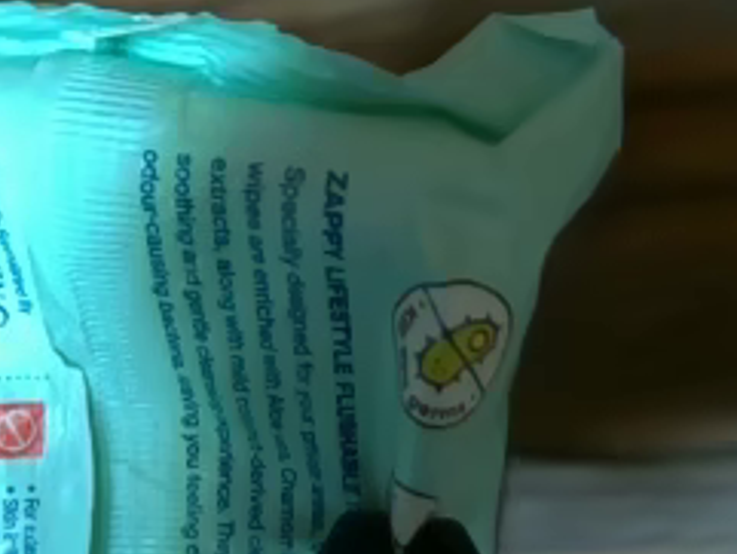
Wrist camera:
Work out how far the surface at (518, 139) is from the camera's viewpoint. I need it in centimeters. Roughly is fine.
About 9 cm from the camera.

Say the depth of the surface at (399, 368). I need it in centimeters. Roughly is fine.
Estimated at 9 cm.

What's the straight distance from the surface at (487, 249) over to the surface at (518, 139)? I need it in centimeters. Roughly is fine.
roughly 1 cm

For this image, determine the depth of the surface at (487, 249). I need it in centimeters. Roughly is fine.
It's 9 cm away.

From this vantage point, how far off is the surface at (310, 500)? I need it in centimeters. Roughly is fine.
9 cm from the camera.

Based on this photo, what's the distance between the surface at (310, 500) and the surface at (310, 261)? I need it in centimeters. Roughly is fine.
It's about 2 cm.

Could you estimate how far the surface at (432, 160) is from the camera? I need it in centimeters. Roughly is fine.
The depth is 9 cm.

